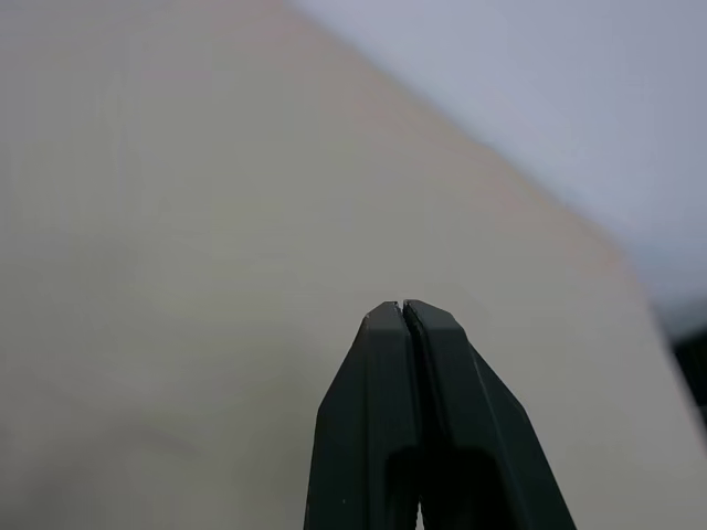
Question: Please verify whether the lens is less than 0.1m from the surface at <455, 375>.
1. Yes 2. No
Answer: 1

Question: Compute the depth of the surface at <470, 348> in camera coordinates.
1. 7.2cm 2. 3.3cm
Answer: 1

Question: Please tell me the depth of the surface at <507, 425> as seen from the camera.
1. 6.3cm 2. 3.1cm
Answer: 1

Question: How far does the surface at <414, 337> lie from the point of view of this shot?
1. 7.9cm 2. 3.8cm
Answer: 1

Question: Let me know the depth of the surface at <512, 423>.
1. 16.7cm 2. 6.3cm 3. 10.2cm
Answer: 2

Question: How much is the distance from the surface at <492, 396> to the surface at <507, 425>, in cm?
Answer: 0.5cm

